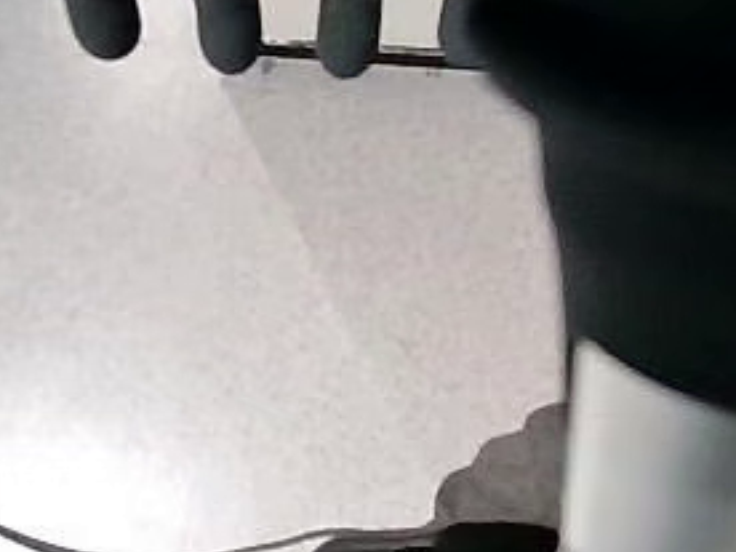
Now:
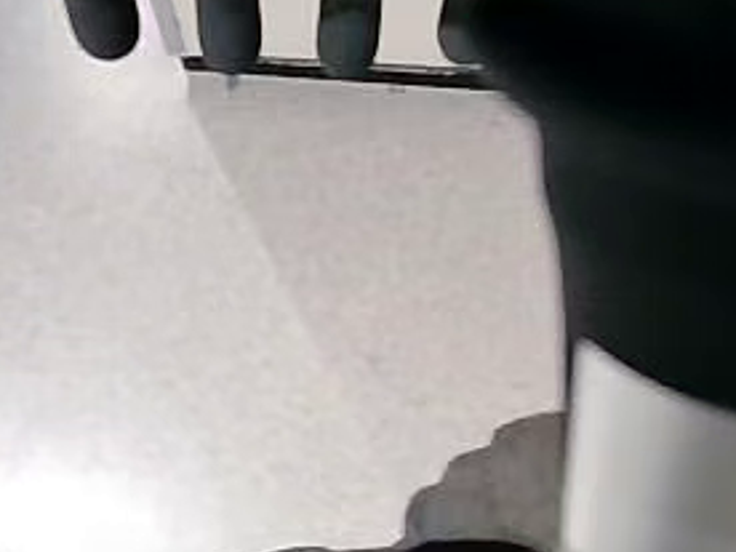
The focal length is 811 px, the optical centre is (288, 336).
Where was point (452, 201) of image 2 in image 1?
[485, 186]
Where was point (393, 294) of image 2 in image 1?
[426, 279]
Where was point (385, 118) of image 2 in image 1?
[419, 102]
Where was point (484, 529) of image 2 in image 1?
[514, 512]
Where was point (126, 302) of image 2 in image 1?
[162, 285]
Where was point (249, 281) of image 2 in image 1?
[283, 265]
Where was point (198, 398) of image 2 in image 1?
[233, 380]
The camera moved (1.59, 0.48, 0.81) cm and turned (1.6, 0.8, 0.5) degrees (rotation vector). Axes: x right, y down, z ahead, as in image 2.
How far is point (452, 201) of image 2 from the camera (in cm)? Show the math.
Same point in image 1: (485, 186)
Lens distortion: small
Corrected for the turn = (485, 186) rotated by (-1.6, -0.8, -0.5) degrees = (471, 208)
Disparity in x = 471 - 452 = 19 px
Pixels from centre = 471 - 288 = 183 px
Depth = (focal length * move right - pixels from centre * move ahead) / disparity = (811 * 1.59 - 183 * 0.81) / 19 = (1289.49 - 148.23) / 19 = 1141.26 / 19 = 60.1 cm
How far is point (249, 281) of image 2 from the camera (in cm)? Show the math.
Same point in image 1: (283, 265)
Lens distortion: small
Corrected for the turn = (283, 265) rotated by (-1.6, -0.8, -0.5) degrees = (271, 288)
Disparity in x = 271 - 249 = 22 px
Pixels from centre = 271 - 288 = -17 px
Depth = (focal length * move right - pixels from centre * move ahead) / disparity = (811 * 1.59 - (-17) * 0.81) / 22 = (1289.49 - (-13.77)) / 22 = 1303.26 / 22 = 59.2 cm
